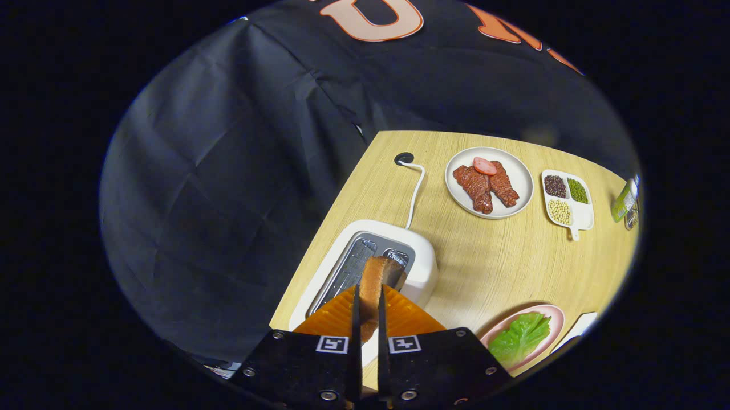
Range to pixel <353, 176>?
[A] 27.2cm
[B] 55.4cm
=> [B] 55.4cm
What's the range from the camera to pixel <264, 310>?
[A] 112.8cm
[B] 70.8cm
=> [B] 70.8cm
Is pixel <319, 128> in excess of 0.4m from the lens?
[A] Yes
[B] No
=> [A] Yes
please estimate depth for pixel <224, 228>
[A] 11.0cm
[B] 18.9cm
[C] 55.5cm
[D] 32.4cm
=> [C] 55.5cm
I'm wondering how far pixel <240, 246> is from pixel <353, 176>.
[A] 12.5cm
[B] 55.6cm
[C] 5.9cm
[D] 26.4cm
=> [B] 55.6cm
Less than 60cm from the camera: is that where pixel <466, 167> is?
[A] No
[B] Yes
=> [B] Yes
